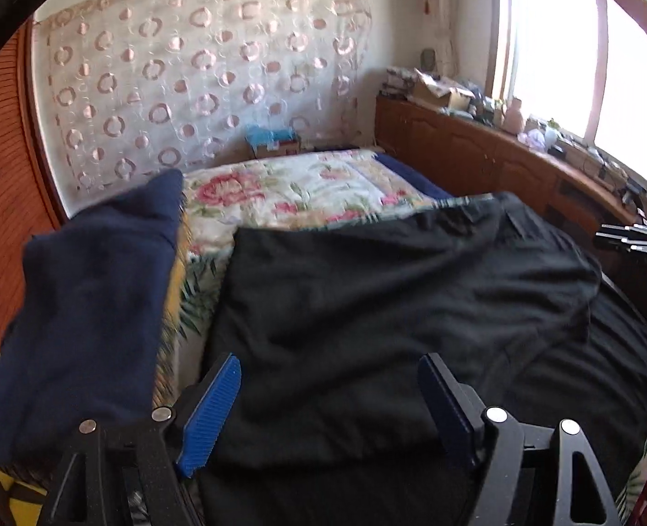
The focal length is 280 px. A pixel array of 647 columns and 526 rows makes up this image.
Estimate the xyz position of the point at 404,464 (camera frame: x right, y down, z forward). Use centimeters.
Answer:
(5.0, 12.2, 13.6)

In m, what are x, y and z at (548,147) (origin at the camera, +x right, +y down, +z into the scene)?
(1.190, -0.655, 1.062)

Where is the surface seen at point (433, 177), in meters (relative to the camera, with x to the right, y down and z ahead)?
(0.685, -0.547, 1.631)

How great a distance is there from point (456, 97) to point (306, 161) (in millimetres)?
1038

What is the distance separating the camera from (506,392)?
0.531 feet

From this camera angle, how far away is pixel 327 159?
126.9 cm

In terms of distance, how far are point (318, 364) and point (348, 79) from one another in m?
2.039

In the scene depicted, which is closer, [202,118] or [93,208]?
[93,208]

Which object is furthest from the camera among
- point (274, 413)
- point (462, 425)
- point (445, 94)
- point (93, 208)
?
point (445, 94)

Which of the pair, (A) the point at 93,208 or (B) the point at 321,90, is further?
(B) the point at 321,90

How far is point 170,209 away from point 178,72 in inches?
67.10

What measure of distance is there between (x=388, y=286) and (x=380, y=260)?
34mm

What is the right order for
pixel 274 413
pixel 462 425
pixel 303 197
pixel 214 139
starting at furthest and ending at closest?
pixel 214 139 > pixel 303 197 > pixel 274 413 > pixel 462 425

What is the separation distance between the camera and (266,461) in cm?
13.3

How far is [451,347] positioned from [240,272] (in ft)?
0.605

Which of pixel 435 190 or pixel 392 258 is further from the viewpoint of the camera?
pixel 435 190

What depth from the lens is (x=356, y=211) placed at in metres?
0.877

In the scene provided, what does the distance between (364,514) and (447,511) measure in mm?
52

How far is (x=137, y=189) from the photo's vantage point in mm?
219

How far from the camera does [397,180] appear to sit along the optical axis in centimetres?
111.2

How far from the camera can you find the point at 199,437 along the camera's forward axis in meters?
0.068

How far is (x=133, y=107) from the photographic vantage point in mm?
1258

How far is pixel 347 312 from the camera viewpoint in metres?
0.216
